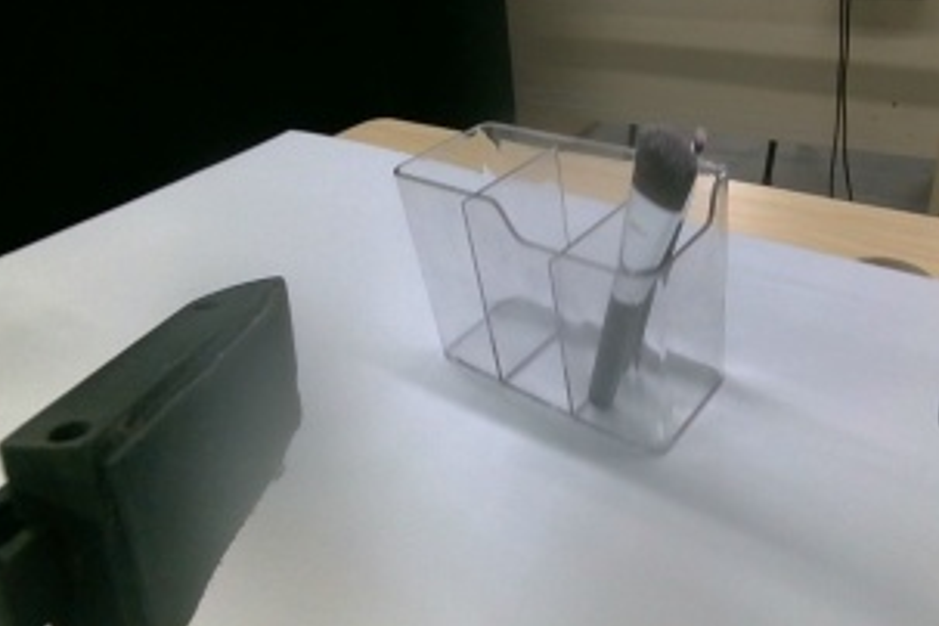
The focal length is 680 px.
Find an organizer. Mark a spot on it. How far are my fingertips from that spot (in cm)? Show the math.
Where the fingertips would meet: pixel (609, 294), depth ≈ 11.2 cm
Organizer: pixel (515, 190), depth ≈ 28.5 cm
Forward = object depth − fingertip depth = 28.5 − 11.2 = 17.3 cm
Right of the fingertips ≈ -2.6 cm
Down from the fingertips ≈ -3.4 cm
Straight-line distance = √(forward² + right² + down²) = √(17.3² + (-2.6)² + (-3.4)²) = 17.8 cm
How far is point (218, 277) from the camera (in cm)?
42.7
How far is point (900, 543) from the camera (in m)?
0.220
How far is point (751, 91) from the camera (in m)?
1.478
